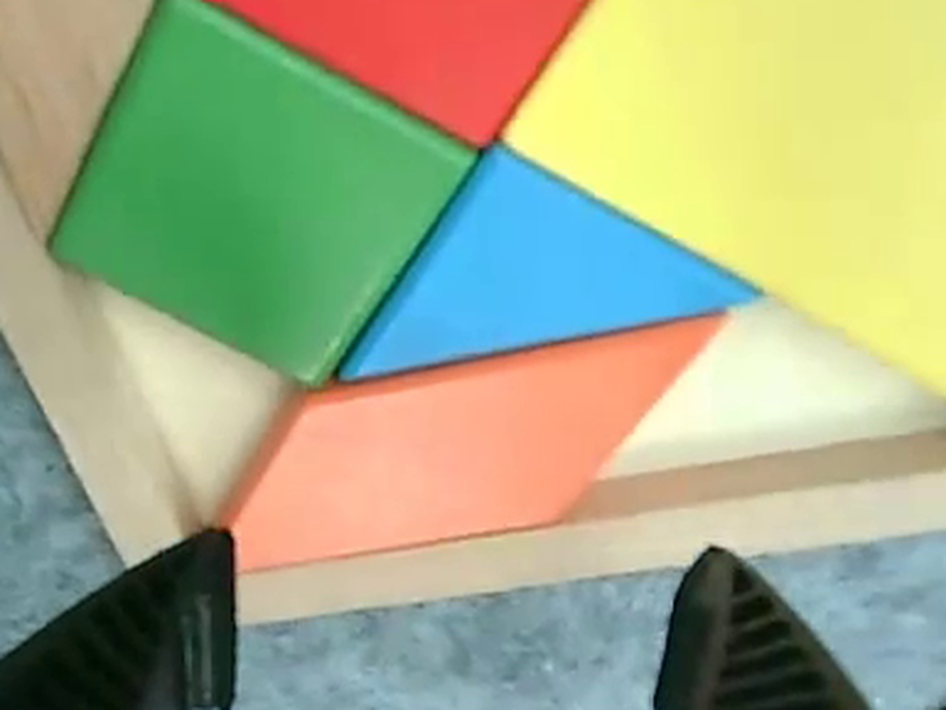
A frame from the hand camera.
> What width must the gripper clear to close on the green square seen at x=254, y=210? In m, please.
Maybe 0.036 metres.
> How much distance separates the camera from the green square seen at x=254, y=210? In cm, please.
Roughly 12.2 centimetres from the viewpoint.
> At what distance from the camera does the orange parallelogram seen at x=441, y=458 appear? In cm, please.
It's about 13.7 centimetres away.
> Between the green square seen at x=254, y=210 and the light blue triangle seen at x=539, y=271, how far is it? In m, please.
Roughly 0.032 metres in a straight line.
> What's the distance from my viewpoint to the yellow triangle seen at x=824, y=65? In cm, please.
That's 10.8 centimetres.
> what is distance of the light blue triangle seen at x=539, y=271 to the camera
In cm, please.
12.2 centimetres or so.
